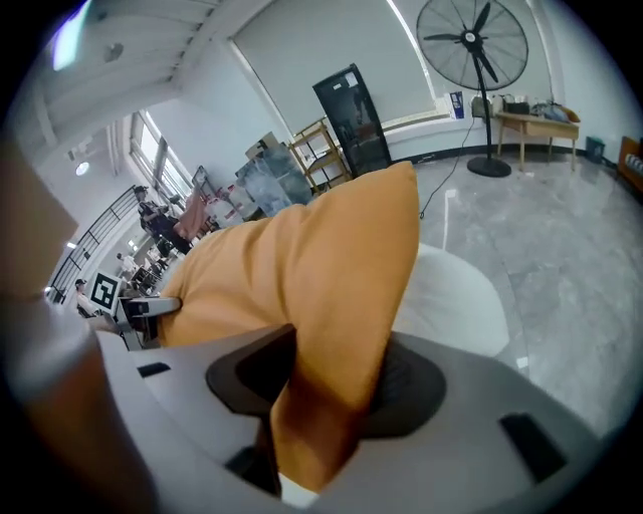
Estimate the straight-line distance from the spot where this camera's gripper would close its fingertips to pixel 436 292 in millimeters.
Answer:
259

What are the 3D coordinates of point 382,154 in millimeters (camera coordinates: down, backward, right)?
(-848, -1101, 461)

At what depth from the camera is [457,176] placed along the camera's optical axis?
0.94 m

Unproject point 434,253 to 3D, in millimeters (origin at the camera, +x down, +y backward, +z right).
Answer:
(-3, -297, 238)

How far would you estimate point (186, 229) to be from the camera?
5.730 ft

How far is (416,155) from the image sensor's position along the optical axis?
4.274ft

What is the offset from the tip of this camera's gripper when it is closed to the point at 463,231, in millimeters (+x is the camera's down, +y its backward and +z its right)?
(-177, -538, 733)

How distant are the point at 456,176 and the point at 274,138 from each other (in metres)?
1.97

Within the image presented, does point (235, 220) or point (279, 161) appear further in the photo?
point (235, 220)

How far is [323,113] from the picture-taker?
1.39 meters

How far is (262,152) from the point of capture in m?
1.29

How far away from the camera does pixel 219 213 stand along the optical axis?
5.859 ft

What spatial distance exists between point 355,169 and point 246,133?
5.166 feet

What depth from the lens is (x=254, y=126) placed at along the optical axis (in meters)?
1.47

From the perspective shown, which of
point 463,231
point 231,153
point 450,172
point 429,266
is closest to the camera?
point 429,266

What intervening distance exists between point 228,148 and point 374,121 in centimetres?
207.6

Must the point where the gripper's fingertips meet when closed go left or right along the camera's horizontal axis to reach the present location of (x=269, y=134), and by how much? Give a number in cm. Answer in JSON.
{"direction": "left", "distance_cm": 69.6}

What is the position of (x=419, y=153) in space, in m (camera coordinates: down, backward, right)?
(-1.068, -1.273, 0.964)

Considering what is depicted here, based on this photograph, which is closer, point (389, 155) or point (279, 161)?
point (389, 155)

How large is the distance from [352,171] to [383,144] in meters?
0.37

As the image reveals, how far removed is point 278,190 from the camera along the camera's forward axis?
1536 millimetres

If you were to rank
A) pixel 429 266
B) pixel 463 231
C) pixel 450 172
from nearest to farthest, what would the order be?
pixel 429 266, pixel 463 231, pixel 450 172

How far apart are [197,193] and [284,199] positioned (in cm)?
161.5

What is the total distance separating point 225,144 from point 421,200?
8.580ft

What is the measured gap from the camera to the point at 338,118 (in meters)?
0.98

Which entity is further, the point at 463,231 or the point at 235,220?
the point at 235,220
